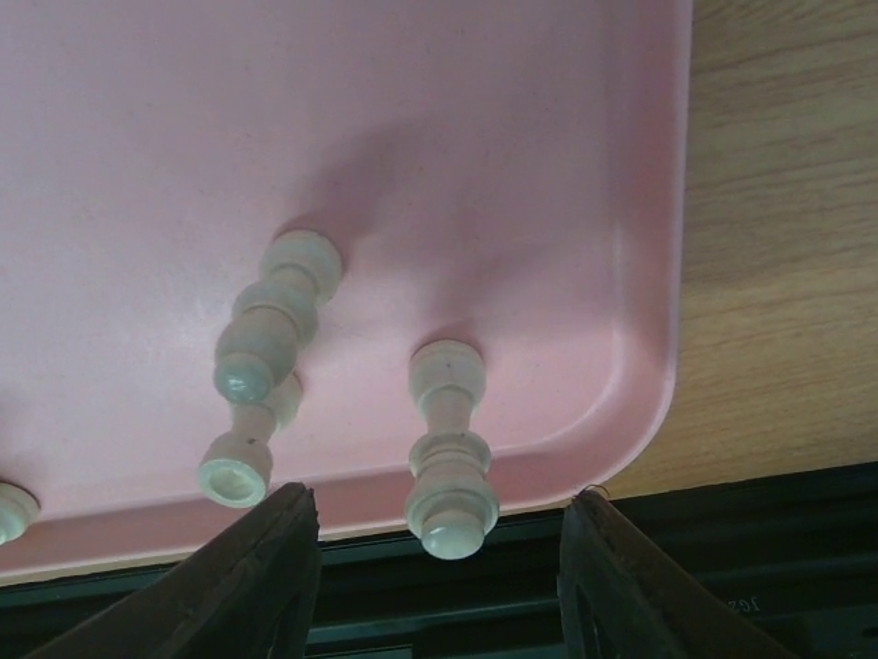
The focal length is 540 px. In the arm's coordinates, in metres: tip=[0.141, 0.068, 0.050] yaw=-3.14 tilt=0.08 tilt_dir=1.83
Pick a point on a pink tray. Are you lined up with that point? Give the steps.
Pink tray: at (483, 151)
Spot straight below the gripper: (445, 519)
Gap right in the image ~ 0.008 m
Gap up in the image ~ 0.055 m
Image right, in the arm's axes = (cos(yaw), sin(yaw)) = (cos(-3.14), sin(-3.14)) = (-1.000, -0.002)
Image up, in the arm's axes = (-sin(yaw), cos(yaw)) = (0.002, -1.000)
Move = gap right * image right + gap up * image up = 0.008 * (-1.000, -0.002) + 0.055 * (0.002, -1.000) = (-0.008, -0.055) m
Target = tip + move = (0.141, 0.068) + (-0.008, -0.055) = (0.133, 0.013) m
Distance to move = sqrt((-0.008)**2 + (-0.055)**2) = 0.056 m
Lined up (within 0.02 m)? 0.056 >= 0.02, so no
